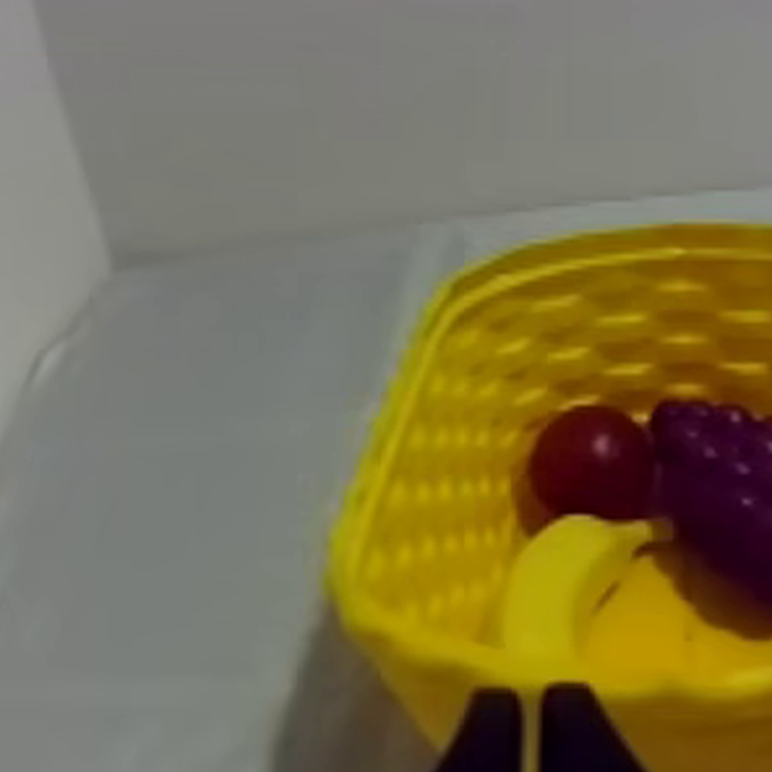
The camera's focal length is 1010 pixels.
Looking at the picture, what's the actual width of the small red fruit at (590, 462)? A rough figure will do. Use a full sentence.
From the image, the width of the small red fruit at (590, 462) is estimated at 0.05 m.
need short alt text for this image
A robot gripper at the edge of a yellow basket holding colorful fruit.
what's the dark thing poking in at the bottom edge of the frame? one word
Gripper
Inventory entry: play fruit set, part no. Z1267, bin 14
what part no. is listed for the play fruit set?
The part number listed is Z1267.
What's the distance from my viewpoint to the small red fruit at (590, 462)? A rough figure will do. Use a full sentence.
Seen from the camera, the small red fruit at (590, 462) lies at a depth of 0.39 m.
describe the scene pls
A yellow woven-look basket sits on a pale surface with plain grey walls behind it. Inside are a shiny dark red round fruit, a yellow banana and a bumpy purple bunch that looks like grapes. Two dark gripper tips show at the bottom edge.
